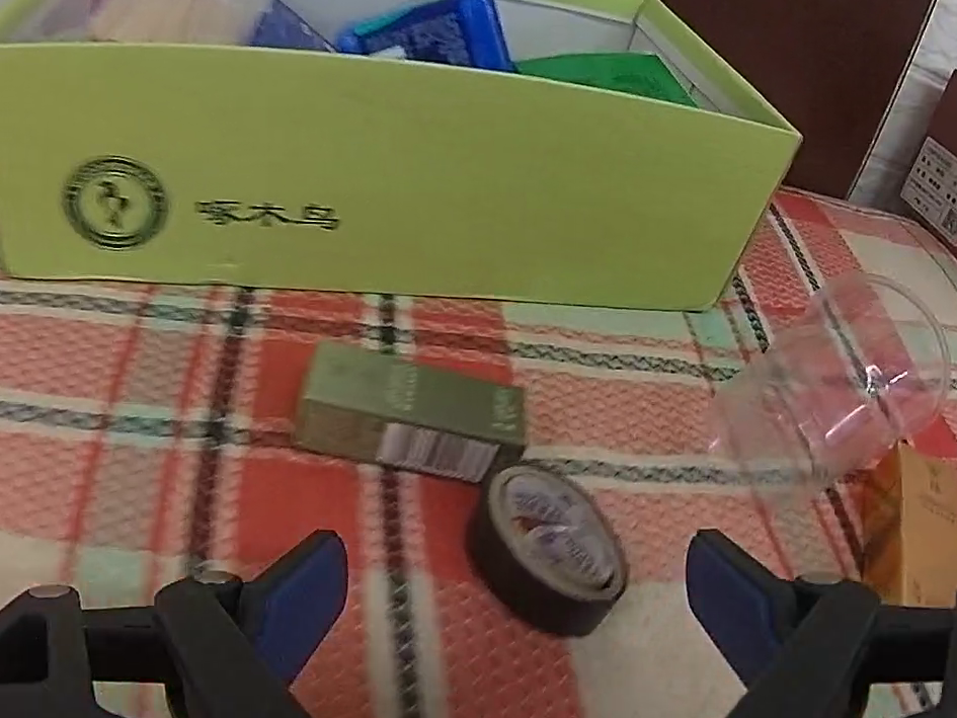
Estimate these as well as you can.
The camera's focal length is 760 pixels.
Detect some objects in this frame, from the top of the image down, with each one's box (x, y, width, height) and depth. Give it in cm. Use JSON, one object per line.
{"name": "green packet", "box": [515, 53, 182, 54], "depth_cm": 27.0}
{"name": "clear plastic cup", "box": [710, 273, 240, 229], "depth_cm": 30.9}
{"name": "green small box", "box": [293, 341, 233, 141], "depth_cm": 19.3}
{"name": "black tape roll", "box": [466, 462, 162, 174], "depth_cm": 18.0}

